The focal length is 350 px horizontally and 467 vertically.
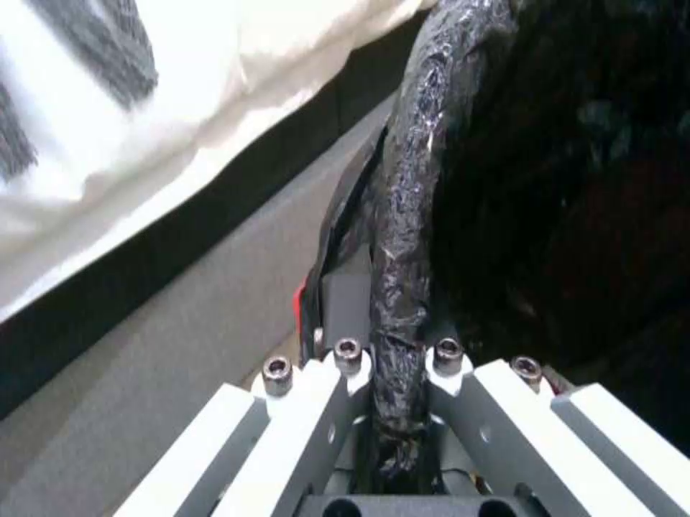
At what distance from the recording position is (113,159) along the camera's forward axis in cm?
24.6

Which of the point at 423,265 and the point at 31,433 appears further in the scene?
the point at 31,433

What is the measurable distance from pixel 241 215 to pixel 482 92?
14.29 inches

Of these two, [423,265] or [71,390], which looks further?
[71,390]

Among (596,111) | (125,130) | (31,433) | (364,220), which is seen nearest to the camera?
(364,220)

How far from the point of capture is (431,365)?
0.321ft

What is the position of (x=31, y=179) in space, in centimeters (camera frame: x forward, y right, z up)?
(20.9, -18.9, 3.7)

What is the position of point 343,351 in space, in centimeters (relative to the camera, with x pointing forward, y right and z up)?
(9.8, -0.1, -1.9)

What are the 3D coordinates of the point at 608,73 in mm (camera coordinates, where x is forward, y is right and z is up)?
(158, 119, 64)

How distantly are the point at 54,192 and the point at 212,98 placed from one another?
130mm

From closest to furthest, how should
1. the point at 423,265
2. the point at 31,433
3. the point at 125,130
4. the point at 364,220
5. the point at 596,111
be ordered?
the point at 423,265 < the point at 364,220 < the point at 596,111 < the point at 125,130 < the point at 31,433

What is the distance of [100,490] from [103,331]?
16.5 centimetres

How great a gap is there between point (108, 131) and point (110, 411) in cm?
25.3

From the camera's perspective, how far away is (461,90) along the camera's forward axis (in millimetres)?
110

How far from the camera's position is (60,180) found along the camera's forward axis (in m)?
0.222

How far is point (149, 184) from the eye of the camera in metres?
0.277

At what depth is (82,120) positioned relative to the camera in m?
0.224

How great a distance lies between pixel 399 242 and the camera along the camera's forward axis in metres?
0.100

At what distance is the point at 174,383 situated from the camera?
42.5 centimetres

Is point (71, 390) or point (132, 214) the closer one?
point (132, 214)

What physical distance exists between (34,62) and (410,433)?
0.256m

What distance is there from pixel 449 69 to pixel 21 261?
0.271 meters

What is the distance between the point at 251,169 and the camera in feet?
1.424
